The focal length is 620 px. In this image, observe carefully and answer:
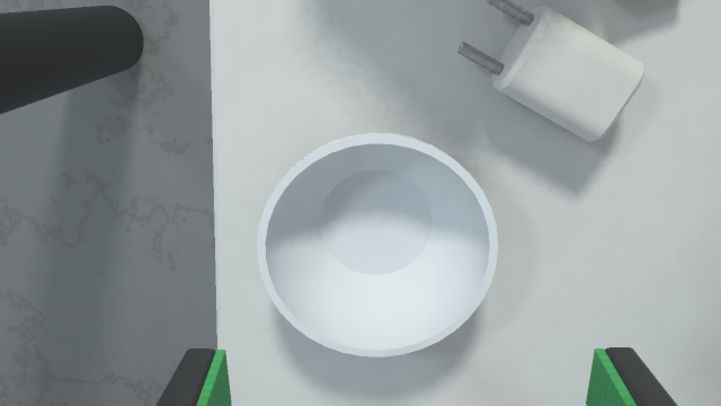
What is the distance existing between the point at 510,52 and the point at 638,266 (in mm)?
108

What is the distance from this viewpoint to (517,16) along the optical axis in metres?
0.212

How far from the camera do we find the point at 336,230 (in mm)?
249

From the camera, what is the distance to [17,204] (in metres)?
0.952

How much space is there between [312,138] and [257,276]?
6.4 cm

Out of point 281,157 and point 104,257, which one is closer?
point 281,157

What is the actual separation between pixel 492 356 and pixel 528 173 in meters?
0.084

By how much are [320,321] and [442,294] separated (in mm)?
48

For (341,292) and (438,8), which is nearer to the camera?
(438,8)

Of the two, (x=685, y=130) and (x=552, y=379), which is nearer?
(x=685, y=130)

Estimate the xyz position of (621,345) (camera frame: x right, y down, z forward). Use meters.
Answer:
(0.113, 0.062, 0.270)

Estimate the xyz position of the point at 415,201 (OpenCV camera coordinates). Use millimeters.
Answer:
(21, -1, 245)

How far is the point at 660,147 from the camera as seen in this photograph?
241 millimetres

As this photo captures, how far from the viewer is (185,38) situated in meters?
0.870

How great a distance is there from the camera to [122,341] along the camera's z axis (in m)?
1.029

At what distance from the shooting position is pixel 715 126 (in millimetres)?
239

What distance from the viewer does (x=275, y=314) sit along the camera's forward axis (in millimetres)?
266
